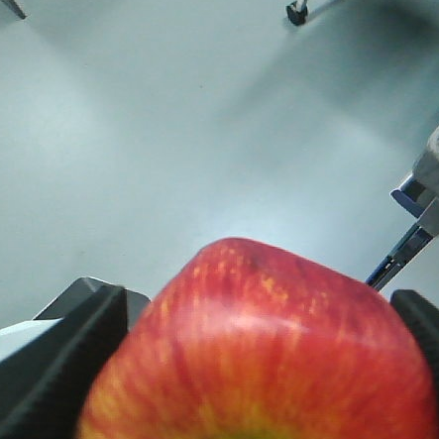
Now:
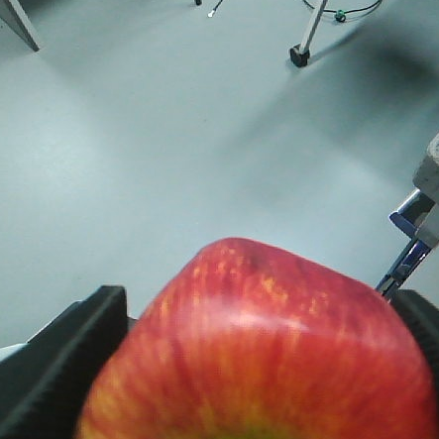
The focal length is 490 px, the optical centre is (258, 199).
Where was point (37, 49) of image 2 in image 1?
[24, 16]
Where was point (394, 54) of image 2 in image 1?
[397, 8]
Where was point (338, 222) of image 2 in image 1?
[340, 188]
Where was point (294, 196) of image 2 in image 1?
[295, 163]
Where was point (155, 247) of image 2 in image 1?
[156, 219]
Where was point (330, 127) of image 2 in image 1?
[331, 89]
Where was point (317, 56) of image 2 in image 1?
[316, 13]
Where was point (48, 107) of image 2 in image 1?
[39, 78]
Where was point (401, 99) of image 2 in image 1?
[404, 57]
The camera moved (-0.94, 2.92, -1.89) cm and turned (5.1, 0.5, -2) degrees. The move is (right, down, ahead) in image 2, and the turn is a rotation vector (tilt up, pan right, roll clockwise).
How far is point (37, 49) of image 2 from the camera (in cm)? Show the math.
In image 1: (24, 16)
Lens distortion: small
Without the rotation = (24, 16) rotated by (-5.1, -0.5, 2) degrees = (31, 56)
Shift in y = 56 - 49 = 7 px, too small to triangulate
Depth ≈ 148.9 cm
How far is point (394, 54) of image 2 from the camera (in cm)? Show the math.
In image 1: (397, 8)
Lens distortion: small
Without the rotation = (397, 8) rotated by (-5.1, -0.5, 2) degrees = (394, 62)
Shift in y = 62 - 54 = 8 px, too small to triangulate
Depth ≈ 144.1 cm
